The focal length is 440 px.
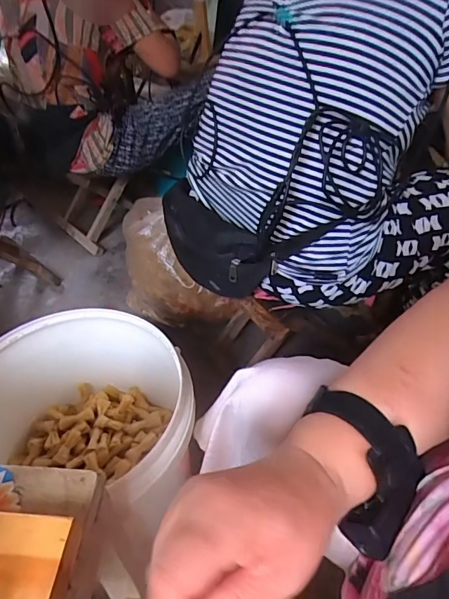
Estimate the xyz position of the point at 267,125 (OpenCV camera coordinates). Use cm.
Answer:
(5.7, -23.1, 58.9)

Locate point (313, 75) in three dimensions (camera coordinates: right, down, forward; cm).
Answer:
(11.0, -27.5, 54.2)

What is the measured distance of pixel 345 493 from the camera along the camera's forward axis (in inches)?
9.92

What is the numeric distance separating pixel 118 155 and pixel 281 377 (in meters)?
0.912

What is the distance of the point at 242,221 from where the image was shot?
26.25 inches

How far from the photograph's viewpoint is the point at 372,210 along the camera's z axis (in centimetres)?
63.8

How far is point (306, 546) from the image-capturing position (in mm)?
221

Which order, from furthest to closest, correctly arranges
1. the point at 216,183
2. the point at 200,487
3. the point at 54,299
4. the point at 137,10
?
the point at 54,299 > the point at 137,10 > the point at 216,183 > the point at 200,487

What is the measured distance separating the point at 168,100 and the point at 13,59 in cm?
36.6

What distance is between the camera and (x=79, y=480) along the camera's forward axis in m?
0.357

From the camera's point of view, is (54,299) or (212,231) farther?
(54,299)

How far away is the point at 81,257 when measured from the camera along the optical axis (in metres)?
1.275

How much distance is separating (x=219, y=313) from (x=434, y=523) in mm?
741

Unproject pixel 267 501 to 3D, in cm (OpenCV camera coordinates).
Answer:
(2.2, 10.2, 22.3)

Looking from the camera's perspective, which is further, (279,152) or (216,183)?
(216,183)

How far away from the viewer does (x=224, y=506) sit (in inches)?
8.50

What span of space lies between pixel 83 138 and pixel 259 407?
3.041 feet

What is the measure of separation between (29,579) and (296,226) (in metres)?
0.498

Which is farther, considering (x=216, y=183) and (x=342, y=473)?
(x=216, y=183)

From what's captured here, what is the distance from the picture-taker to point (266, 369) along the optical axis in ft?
1.342

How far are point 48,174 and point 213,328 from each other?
1.998 feet

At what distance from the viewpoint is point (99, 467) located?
2.015 ft

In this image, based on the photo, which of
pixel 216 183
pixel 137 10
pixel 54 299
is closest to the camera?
pixel 216 183
